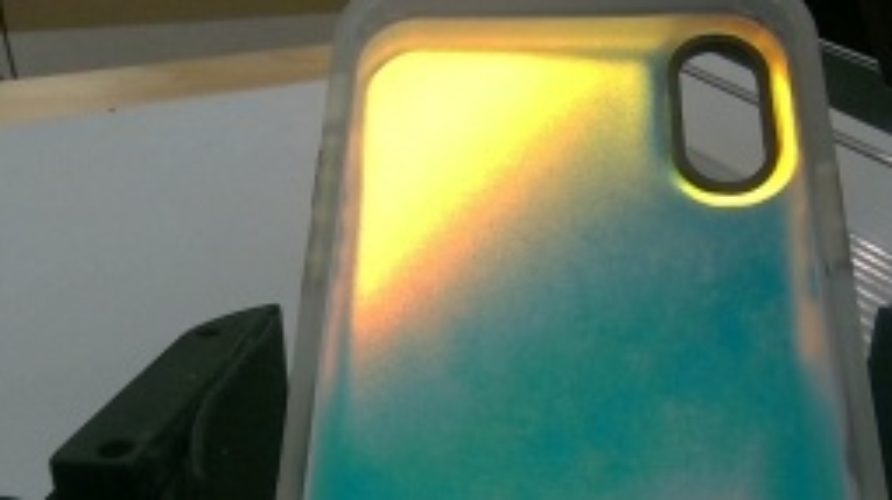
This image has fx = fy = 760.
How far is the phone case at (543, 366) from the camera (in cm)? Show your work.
Actual size ≈ 6.6 cm
Edge pixels: (300, 368), (863, 364)
Size in the image = sqrt((863 - 300)^2 + (368 - 364)^2) = 563 px
Depth = focal length * actual size / size in the image = 760 * 6.6 / 563 = 8.9 cm
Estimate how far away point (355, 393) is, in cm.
8.9
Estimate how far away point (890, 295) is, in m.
0.303
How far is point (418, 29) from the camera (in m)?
0.105
